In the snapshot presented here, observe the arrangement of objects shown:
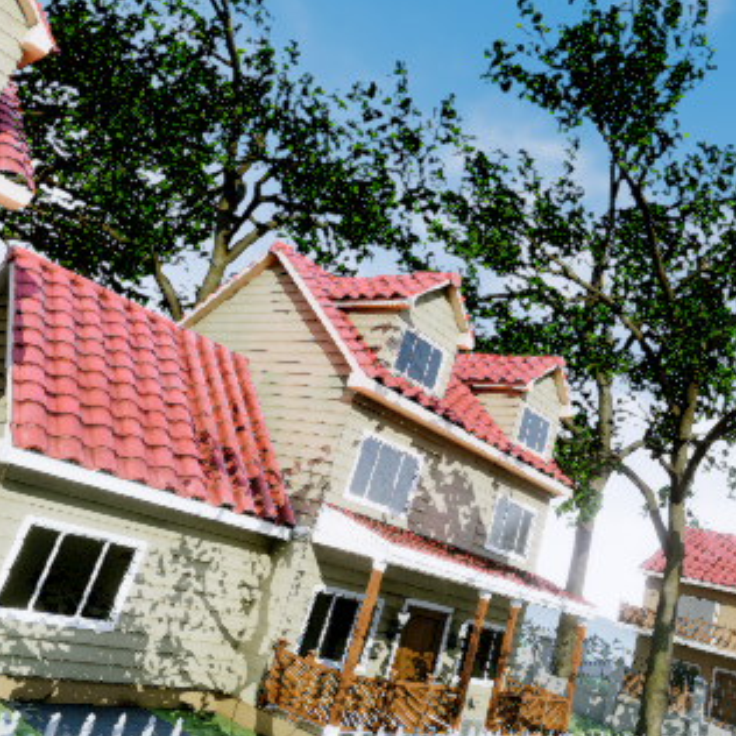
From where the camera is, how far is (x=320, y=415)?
1551cm

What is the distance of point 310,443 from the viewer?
15358mm

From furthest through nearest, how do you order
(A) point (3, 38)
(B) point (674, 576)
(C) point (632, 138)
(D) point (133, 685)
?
(B) point (674, 576)
(C) point (632, 138)
(D) point (133, 685)
(A) point (3, 38)

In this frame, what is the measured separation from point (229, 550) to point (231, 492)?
1213 millimetres

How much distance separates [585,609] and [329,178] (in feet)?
63.8

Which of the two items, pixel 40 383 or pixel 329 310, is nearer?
pixel 40 383

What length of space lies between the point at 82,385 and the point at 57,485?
175cm

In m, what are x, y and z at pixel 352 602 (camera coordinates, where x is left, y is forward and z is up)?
(0.14, 15.33, -4.56)

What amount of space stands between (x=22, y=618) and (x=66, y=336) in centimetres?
442

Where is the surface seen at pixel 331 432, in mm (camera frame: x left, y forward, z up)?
(565, 15082, -1217)

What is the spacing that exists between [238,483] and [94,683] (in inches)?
143

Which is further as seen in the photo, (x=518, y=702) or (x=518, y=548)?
(x=518, y=548)

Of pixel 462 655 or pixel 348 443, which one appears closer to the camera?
pixel 348 443

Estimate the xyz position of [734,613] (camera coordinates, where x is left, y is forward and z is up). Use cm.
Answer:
(-1795, 3466, -1196)

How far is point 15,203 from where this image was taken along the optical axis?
33.9ft

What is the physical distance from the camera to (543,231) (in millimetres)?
42806

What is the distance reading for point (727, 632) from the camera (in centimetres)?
3461

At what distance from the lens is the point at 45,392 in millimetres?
12469

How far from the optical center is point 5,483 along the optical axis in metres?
11.7

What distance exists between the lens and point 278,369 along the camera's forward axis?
1703 cm

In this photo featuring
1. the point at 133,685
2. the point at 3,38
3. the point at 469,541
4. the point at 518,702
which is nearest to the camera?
the point at 3,38

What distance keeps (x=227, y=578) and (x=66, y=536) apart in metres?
3.04

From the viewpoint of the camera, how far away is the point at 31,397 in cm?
1202
